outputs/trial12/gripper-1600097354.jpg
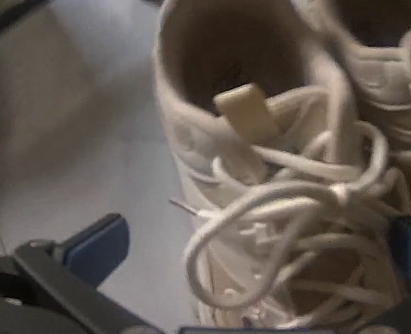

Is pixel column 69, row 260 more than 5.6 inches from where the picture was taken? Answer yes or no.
No.
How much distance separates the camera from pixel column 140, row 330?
2.6 inches.
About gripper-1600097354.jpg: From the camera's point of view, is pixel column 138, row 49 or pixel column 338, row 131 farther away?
Pixel column 138, row 49.
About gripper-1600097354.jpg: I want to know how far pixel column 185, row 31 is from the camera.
7.0 inches.
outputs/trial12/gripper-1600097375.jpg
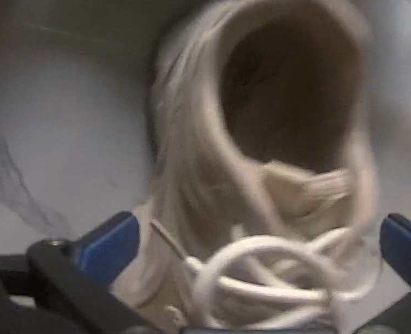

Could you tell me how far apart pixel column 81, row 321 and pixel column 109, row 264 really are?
1.9 inches.
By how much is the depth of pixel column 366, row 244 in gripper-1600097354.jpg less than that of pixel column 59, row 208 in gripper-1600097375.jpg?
2.6 inches.
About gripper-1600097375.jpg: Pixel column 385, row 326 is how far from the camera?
2.5 inches.
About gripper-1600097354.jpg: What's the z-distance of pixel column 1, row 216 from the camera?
9.8 inches.
